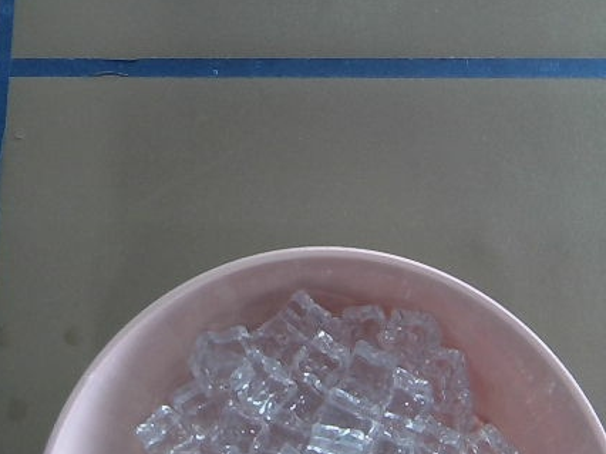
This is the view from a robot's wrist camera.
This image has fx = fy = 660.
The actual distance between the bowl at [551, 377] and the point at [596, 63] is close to eighteen centimetres.
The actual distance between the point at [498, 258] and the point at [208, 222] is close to fifteen centimetres.
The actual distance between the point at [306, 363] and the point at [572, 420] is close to eleven centimetres.
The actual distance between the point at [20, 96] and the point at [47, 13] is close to five centimetres.
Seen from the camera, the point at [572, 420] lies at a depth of twenty-four centimetres.
